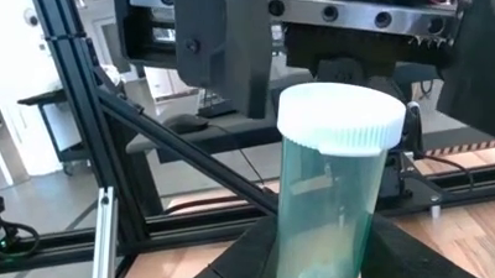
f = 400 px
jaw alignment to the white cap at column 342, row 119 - 2 mm right; 36 mm up
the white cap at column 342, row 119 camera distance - 80 mm
